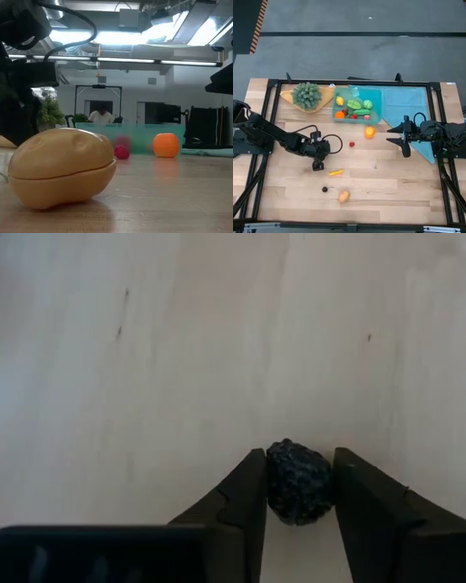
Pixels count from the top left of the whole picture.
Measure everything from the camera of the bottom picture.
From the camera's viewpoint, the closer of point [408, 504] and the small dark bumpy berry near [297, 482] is point [408, 504].
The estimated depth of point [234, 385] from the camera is 0.13 m.
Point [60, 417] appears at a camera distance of 0.14 m.
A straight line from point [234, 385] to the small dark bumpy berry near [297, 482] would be 0.05 m long.
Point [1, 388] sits 0.15 m from the camera.
